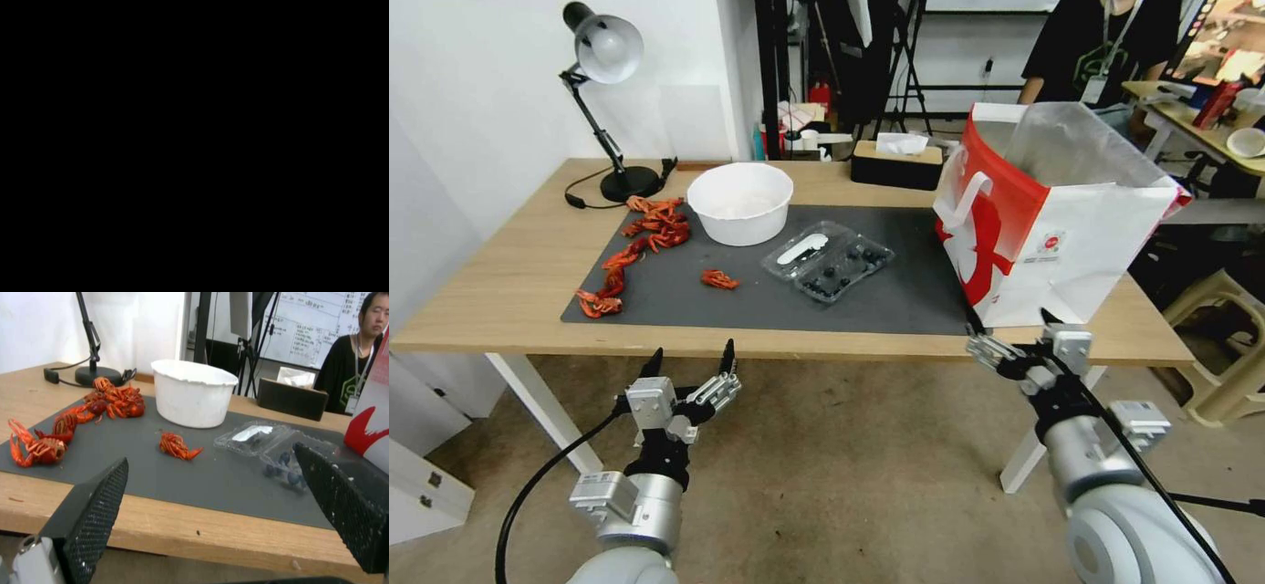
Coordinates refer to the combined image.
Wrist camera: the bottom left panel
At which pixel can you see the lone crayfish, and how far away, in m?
(177, 446), 0.357 m

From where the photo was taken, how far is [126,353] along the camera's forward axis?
79.1 centimetres

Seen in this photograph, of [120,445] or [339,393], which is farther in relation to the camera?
[339,393]

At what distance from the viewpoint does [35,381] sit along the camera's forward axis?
0.576m

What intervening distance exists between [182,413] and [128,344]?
1.509ft

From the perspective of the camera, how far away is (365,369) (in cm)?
162.7

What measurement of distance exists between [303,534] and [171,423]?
31.6cm

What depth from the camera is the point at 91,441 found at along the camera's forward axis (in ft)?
1.176

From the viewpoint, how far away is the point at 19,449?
0.921 ft

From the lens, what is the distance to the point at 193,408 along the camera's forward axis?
0.452 m

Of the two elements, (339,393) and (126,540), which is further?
(339,393)

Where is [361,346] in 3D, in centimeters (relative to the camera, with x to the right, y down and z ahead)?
(132.8, -54.8, 160.5)

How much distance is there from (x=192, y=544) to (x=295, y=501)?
184 mm

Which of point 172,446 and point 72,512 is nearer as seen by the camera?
point 72,512

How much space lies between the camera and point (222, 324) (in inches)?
97.43

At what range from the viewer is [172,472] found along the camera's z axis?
321 mm

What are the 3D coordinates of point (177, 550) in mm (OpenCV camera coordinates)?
(-21, 97, 228)

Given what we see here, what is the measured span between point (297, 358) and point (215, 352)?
3.308 feet
